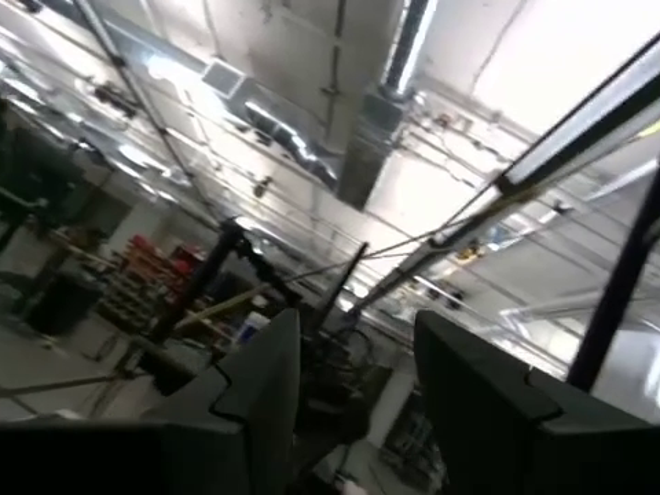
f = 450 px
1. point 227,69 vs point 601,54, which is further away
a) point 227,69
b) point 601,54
a
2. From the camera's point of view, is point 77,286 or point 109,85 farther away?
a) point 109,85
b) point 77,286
a
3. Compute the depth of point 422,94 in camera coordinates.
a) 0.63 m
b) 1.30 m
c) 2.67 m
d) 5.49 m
c
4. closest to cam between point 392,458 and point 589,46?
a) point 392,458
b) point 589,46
b
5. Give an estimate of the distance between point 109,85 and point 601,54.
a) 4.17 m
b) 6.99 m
a
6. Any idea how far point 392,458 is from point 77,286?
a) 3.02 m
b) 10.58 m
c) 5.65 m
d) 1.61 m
a
